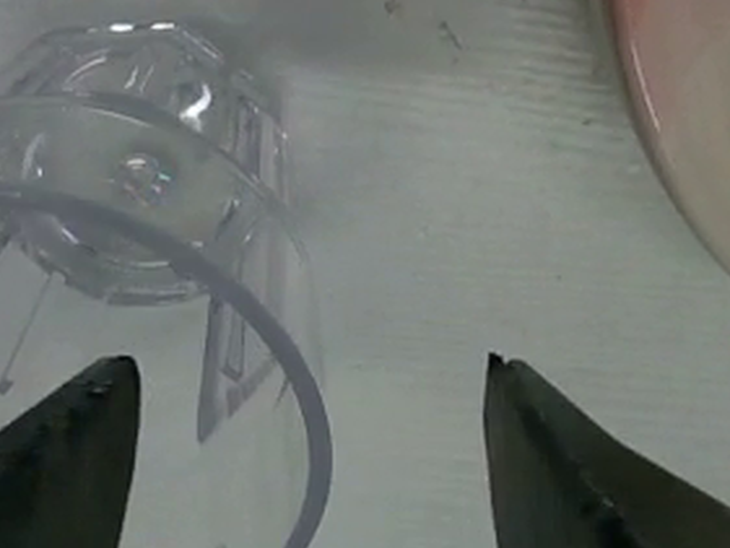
Question: Find how much deeper point x=593, y=375 is than point x=175, y=248 in this image. (in cm)
Answer: 3.6 cm

Question: what depth is point x=289, y=214 at
(in cm)
Answer: 21.4 cm

Question: How far would I have to move to get from point x=593, y=375 to point x=289, y=214 in a straight line (cm)?
Answer: 8.2 cm

Question: Which is closest to the camera between point x=694, y=359 and point x=300, y=55?
Answer: Point x=300, y=55

Question: Camera distance of point x=313, y=388 (cm)?
Answer: 23.3 cm

Question: Distance between point x=175, y=248 and point x=385, y=170 please
(in cm)
Answer: 4.6 cm

Question: Need depth of point x=385, y=170 from the camera. (in cm)
Answer: 20.9 cm

Question: So how far is point x=300, y=55 from point x=313, y=388 (cm)?
Answer: 7.8 cm

